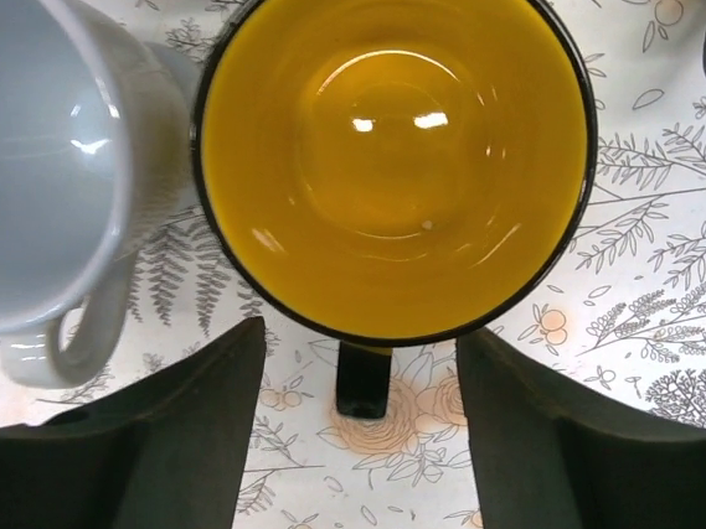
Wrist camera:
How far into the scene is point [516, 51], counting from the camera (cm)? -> 10.8
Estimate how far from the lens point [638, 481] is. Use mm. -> 51
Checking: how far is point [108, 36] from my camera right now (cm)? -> 10.6
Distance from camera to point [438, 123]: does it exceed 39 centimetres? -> No
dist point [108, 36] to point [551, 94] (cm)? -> 9.7
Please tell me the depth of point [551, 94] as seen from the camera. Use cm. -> 10.5
